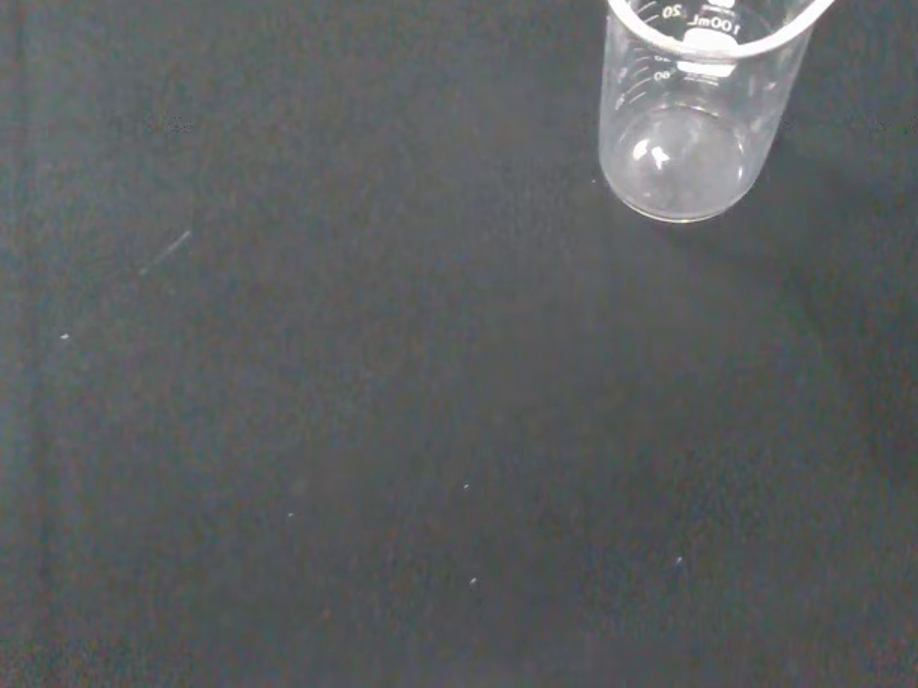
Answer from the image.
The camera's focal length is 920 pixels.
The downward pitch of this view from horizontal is 66°.
